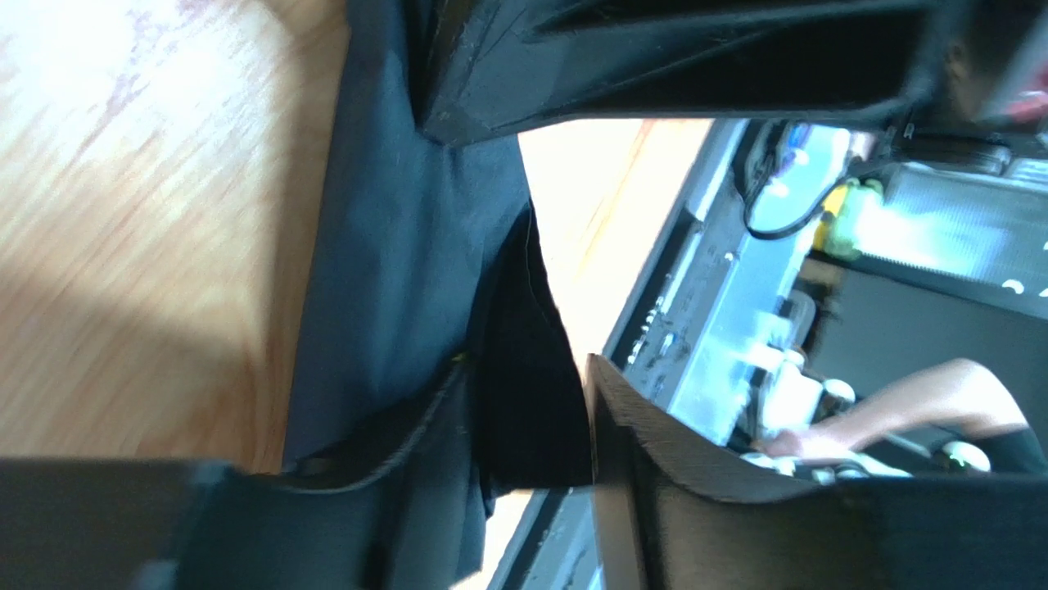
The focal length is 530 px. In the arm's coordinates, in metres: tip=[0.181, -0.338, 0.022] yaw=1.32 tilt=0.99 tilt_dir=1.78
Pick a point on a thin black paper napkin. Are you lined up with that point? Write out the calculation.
Thin black paper napkin: at (394, 246)
Going straight down, the gripper lands at: (483, 347)
Offset right in the picture ≈ -0.035 m
Offset up in the picture ≈ 0.046 m
Picture right, in the arm's axes = (cos(yaw), sin(yaw)) = (cos(1.32), sin(1.32)) = (0.248, 0.969)
Picture up, in the arm's axes = (-sin(yaw), cos(yaw)) = (-0.969, 0.248)
Move = offset right × picture right + offset up × picture up = -0.035 × (0.248, 0.969) + 0.046 × (-0.969, 0.248) = (-0.053, -0.023) m
Target = tip + move = (0.181, -0.338) + (-0.053, -0.023) = (0.128, -0.361) m
Distance to move = √((-0.053)² + (-0.023)²) = 0.058 m
Lined up (within 0.02 m)? 0.058 ≥ 0.02, so no
